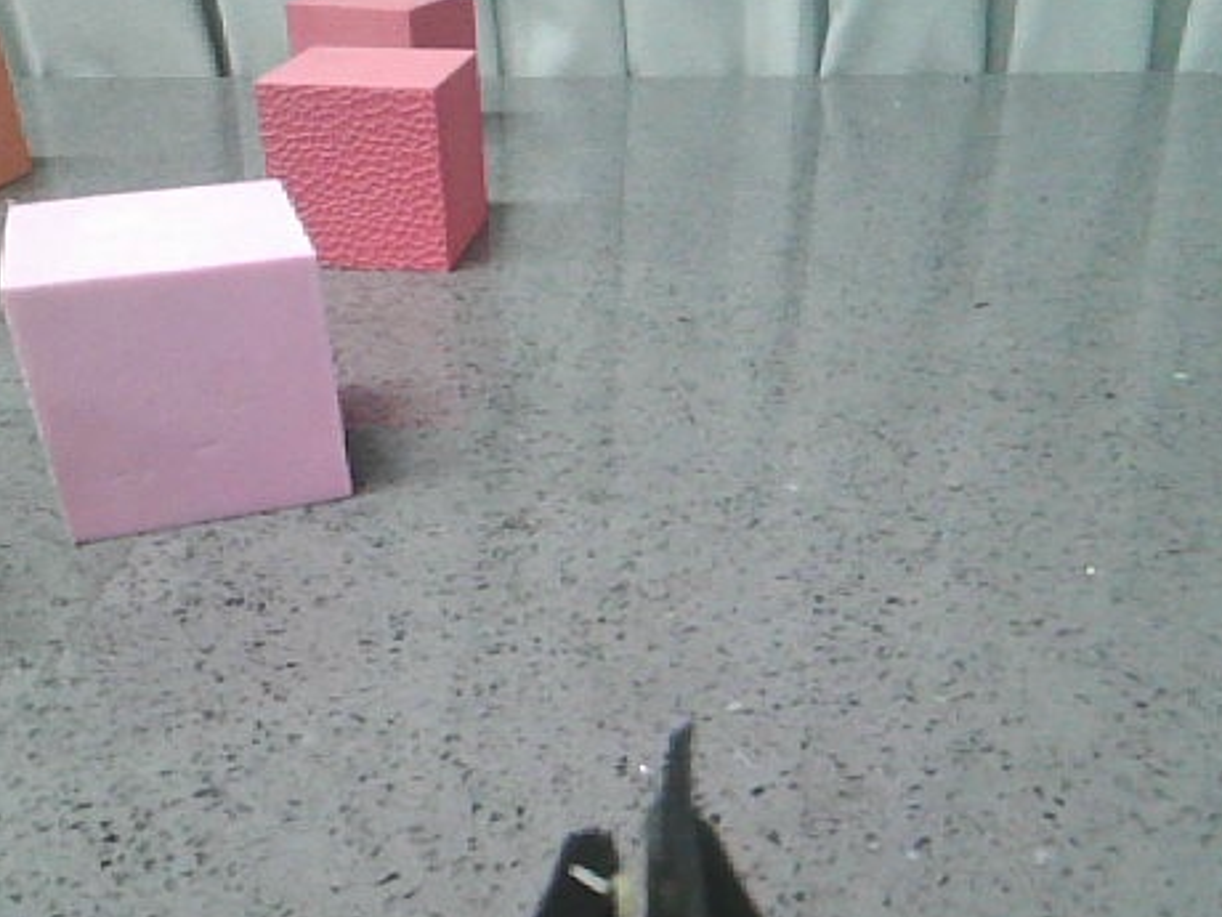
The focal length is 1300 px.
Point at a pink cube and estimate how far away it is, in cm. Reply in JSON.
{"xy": [163, 309], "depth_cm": 27.3}
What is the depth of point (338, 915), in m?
0.199
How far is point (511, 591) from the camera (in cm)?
27.4
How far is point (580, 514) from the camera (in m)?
0.303
